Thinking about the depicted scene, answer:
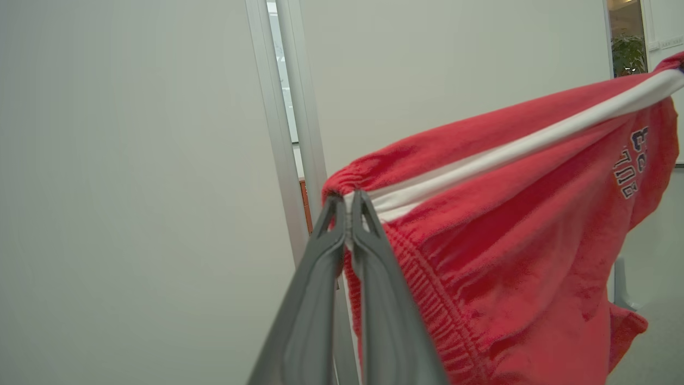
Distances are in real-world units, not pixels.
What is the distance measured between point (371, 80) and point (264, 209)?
0.943 feet

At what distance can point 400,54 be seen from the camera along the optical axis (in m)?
0.475

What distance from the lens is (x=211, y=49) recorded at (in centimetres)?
37.4

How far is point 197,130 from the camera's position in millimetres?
376

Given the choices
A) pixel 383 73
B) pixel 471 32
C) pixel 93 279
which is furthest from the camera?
pixel 471 32

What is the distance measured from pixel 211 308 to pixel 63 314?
18.8 centimetres

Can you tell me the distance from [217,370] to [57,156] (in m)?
0.375

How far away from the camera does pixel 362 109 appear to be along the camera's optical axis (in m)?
0.459

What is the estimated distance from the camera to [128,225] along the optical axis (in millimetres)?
353

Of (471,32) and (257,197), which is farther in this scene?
(471,32)

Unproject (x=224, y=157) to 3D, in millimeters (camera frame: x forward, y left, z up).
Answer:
(390, 175, 52)

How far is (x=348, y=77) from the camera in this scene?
447 millimetres

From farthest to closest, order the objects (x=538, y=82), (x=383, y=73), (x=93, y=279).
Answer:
(x=538, y=82)
(x=383, y=73)
(x=93, y=279)

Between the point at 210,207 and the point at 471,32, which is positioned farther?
the point at 471,32

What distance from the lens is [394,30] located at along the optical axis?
468 mm

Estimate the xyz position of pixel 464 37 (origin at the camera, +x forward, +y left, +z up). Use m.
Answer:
(0.518, -0.246, 0.313)

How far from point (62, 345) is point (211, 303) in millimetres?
196

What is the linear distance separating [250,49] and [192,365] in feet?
1.594

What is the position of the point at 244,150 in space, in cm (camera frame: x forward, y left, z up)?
(40.0, 14.8, 6.4)

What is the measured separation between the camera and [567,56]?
23.49 inches

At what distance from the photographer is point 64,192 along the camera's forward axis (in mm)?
326

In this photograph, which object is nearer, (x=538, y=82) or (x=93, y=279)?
(x=93, y=279)

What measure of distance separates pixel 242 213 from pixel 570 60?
80.1 centimetres
